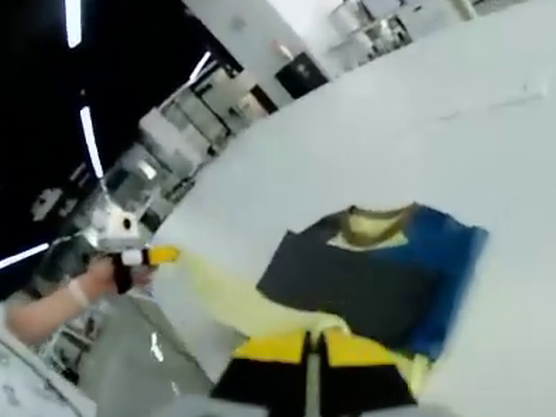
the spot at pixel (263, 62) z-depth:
305.4 cm
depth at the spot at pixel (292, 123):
123.1 cm
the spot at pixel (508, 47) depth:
44.5 cm
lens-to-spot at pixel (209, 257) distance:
81.7 cm
